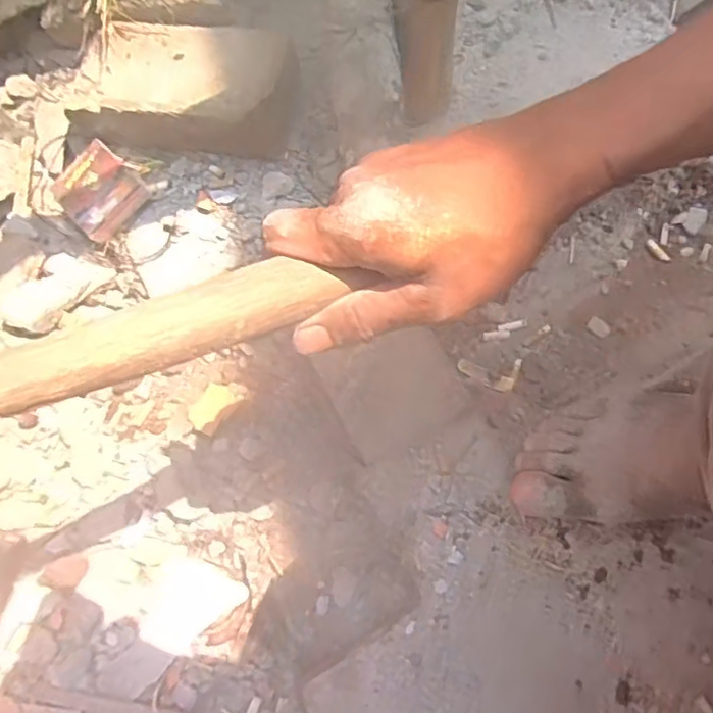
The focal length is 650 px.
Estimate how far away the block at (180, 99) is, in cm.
62.4
